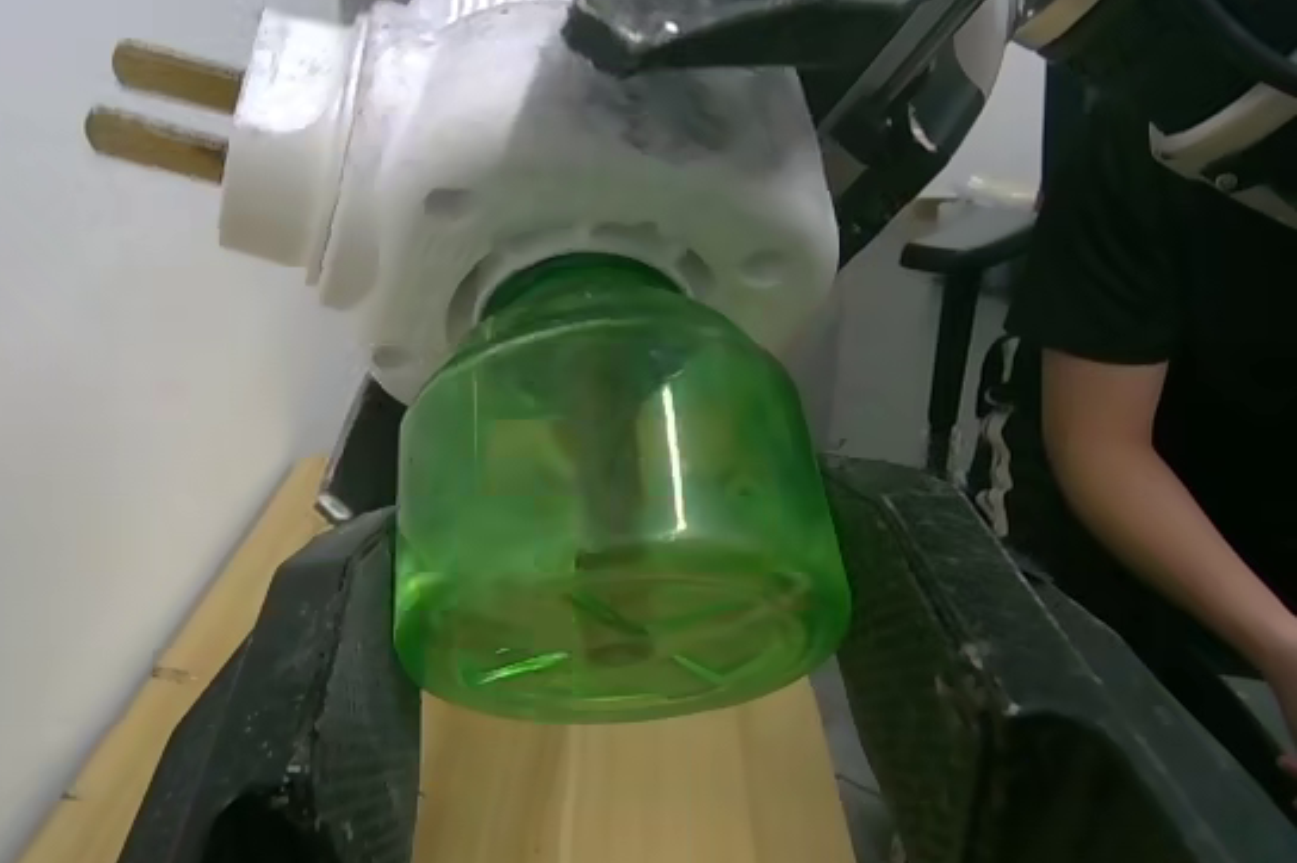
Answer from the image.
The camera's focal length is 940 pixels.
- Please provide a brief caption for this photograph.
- Gripper holding a plug-in device with green bottle
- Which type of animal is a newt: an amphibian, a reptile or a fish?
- An amphibian
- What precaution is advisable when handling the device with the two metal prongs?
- Avoid bending the prongs
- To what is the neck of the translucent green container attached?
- The white plug-in device
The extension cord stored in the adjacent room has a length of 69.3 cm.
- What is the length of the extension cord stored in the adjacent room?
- The extension cord is 69.3 cm long.
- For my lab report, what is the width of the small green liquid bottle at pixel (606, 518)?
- Approx. 40 mm
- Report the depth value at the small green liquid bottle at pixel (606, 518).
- Approx. 79 mm
